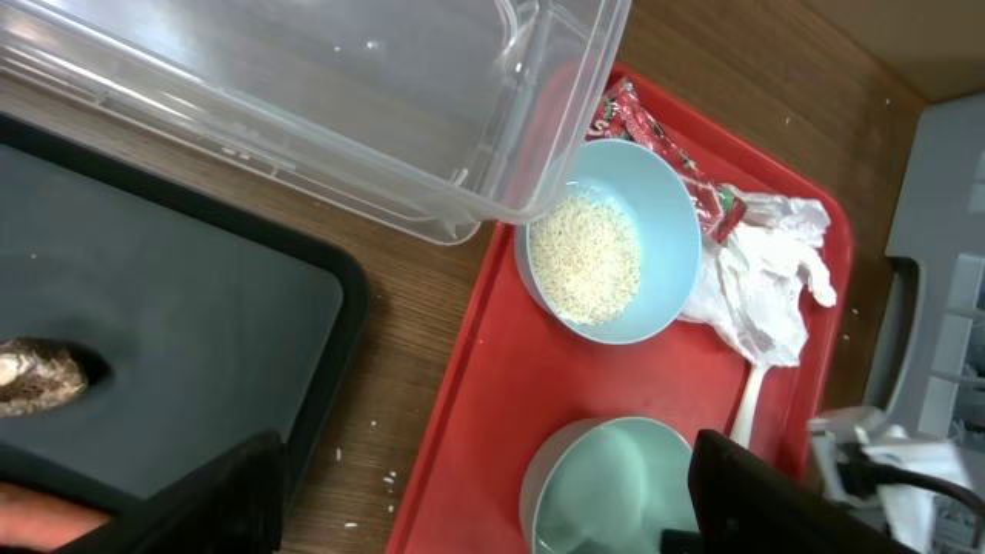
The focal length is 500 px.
[request] gripper to the bowl @ (621, 171): go left or go right?
(a) right
(b) left
[reply] a
[request] How much more forward travel do the fingers need to be level with the bowl @ (621, 171)?
(a) 9.4 in
(b) 42.2 in
(c) 25.6 in
(d) 15.5 in
[reply] a
[request] Say how far the tool tip is from the orange carrot @ (42, 522).
(a) 15.9 in
(b) 9.5 in
[reply] b
